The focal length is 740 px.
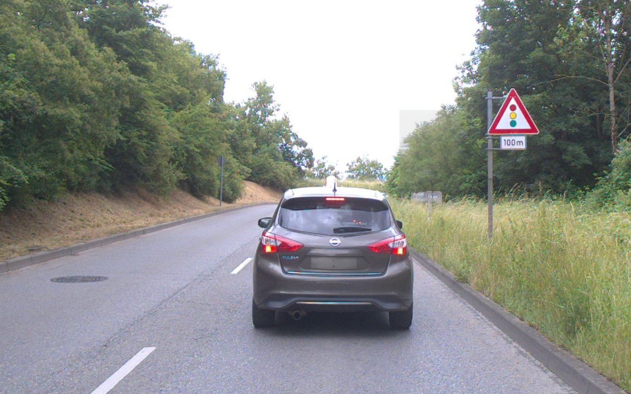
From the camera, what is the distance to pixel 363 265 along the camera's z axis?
24.9ft

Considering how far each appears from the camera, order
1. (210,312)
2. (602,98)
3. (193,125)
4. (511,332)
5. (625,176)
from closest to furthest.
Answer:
(511,332)
(210,312)
(625,176)
(602,98)
(193,125)

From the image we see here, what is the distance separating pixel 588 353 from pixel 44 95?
13996 mm

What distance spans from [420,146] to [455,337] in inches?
653

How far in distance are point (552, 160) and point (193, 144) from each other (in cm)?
1653

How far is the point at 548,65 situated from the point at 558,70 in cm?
144

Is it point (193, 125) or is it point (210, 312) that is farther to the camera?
point (193, 125)

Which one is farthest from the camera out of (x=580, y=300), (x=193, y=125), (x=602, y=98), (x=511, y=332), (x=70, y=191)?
(x=193, y=125)

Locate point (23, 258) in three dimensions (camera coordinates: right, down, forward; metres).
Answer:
(-5.19, 1.04, 13.67)

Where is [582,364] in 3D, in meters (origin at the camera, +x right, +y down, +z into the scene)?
(2.23, 1.34, 6.11)

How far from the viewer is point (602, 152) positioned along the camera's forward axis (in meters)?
30.5

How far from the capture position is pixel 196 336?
25.5 feet

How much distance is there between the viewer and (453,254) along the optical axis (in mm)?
11758

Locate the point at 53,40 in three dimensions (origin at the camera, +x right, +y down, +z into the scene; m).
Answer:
(-6.45, -3.68, 18.80)

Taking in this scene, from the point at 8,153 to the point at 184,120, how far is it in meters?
20.6

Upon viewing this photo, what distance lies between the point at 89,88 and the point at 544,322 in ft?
45.5

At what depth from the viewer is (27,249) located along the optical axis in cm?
1502

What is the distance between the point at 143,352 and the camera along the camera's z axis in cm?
702

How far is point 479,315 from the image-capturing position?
9162 mm

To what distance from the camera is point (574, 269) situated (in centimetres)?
724

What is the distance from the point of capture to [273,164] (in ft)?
245

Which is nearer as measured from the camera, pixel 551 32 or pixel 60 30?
pixel 60 30

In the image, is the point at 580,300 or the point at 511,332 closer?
the point at 580,300
